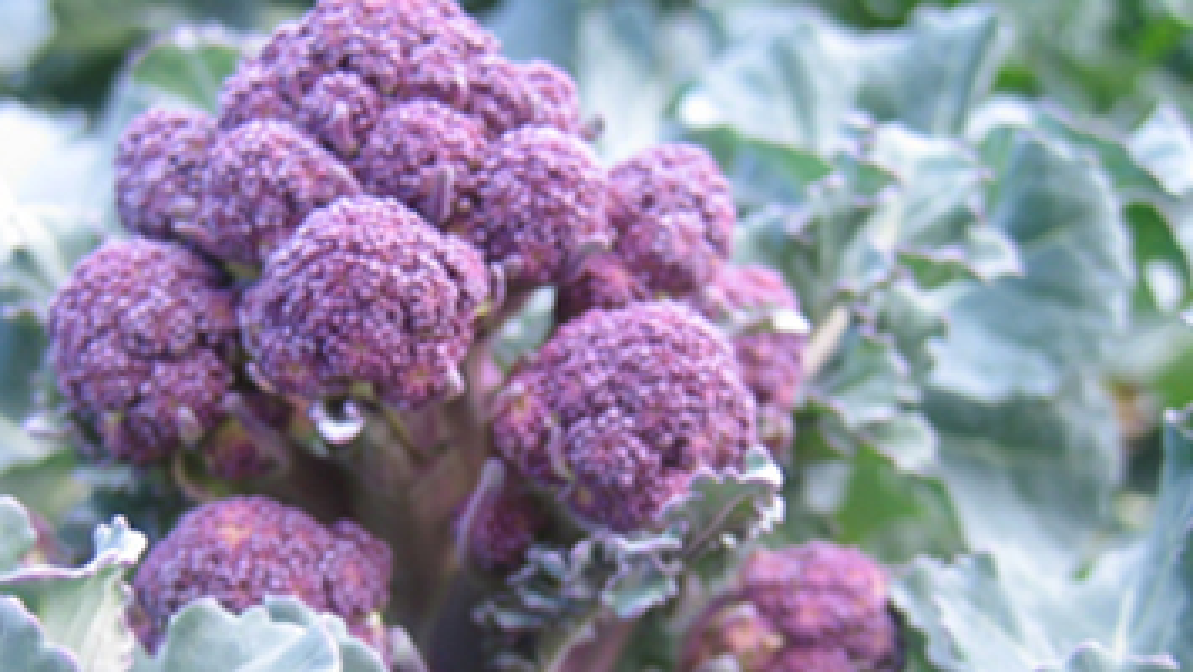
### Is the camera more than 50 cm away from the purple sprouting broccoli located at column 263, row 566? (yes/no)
No.

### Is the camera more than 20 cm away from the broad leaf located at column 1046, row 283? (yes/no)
Yes.

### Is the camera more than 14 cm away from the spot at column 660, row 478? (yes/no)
Yes.

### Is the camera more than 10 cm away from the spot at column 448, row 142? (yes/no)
Yes.

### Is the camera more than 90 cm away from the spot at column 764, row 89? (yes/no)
No.

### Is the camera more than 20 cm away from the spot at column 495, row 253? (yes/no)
Yes.

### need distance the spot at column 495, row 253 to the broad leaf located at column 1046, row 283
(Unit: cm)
13.6 cm.

